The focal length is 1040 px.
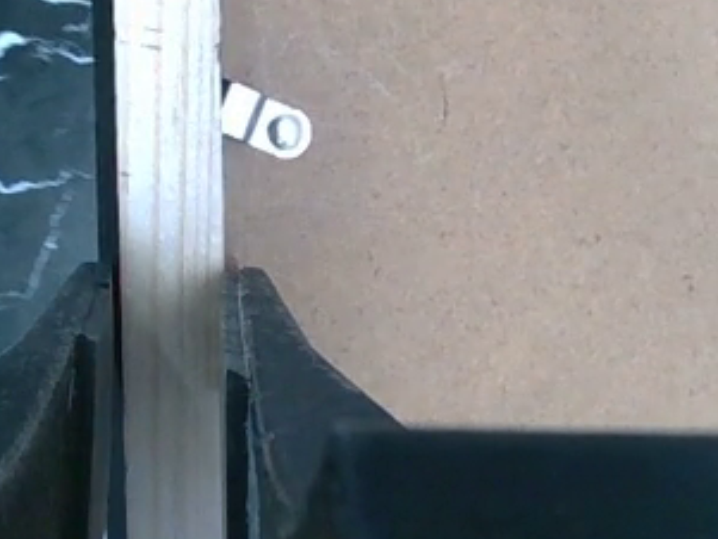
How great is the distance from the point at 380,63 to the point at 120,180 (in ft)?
0.154

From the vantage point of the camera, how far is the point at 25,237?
303 millimetres

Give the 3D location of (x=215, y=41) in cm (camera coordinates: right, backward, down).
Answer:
(-2.0, -13.9, -3.1)

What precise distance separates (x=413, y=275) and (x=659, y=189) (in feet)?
0.151

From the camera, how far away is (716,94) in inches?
7.20

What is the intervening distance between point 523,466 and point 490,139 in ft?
0.459

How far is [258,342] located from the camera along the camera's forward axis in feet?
0.360

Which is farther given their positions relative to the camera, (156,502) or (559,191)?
(559,191)

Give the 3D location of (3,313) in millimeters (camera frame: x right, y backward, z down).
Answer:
(-109, -309, 14)

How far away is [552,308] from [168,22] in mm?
86

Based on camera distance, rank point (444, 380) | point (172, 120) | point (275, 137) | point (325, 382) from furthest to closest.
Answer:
1. point (444, 380)
2. point (275, 137)
3. point (172, 120)
4. point (325, 382)

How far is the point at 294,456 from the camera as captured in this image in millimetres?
80

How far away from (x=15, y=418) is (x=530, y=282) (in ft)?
0.371

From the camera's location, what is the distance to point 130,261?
0.465 feet

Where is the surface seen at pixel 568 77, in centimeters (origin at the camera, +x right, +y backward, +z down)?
(3.4, -17.2, -3.2)

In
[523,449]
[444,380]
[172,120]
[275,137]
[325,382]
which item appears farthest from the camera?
[444,380]

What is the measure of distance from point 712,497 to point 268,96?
0.130m

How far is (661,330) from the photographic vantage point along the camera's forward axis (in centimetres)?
19.3

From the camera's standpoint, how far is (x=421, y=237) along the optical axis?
6.84 inches

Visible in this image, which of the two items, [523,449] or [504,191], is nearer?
[523,449]

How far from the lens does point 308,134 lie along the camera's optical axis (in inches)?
6.37

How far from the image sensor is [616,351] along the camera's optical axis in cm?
19.1

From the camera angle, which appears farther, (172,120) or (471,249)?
(471,249)
